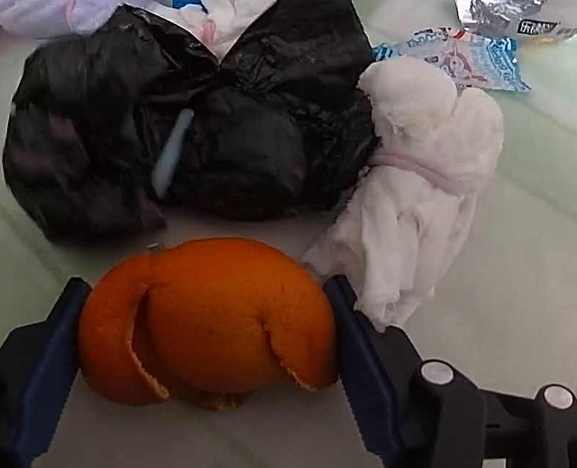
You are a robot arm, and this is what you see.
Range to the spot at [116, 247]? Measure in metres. 0.132
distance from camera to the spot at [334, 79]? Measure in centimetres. 13.7
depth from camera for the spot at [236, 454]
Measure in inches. 4.2
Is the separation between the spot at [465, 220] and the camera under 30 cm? Yes.
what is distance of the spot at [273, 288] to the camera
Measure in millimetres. 98
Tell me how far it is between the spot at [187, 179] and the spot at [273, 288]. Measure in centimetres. 4.8
